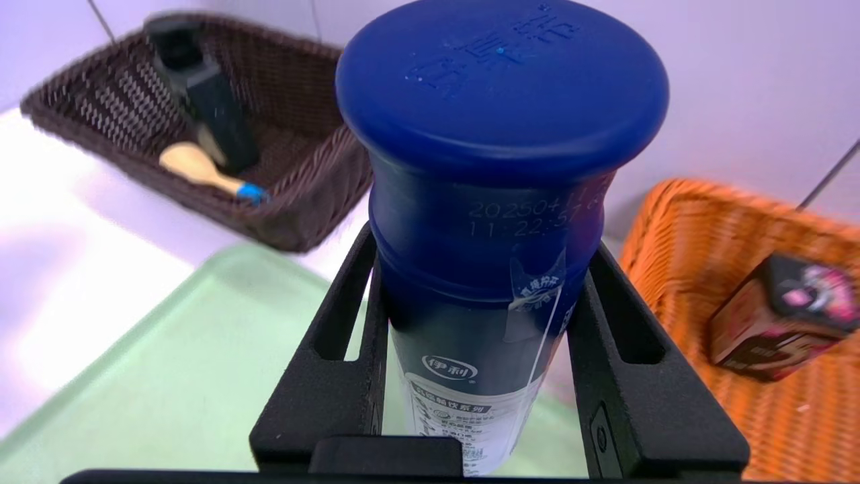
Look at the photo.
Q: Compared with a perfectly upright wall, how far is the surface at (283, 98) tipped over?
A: 10°
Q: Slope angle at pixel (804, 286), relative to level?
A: 1°
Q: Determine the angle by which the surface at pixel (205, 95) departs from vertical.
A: 1°
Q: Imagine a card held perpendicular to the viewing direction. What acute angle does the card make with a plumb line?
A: 49°
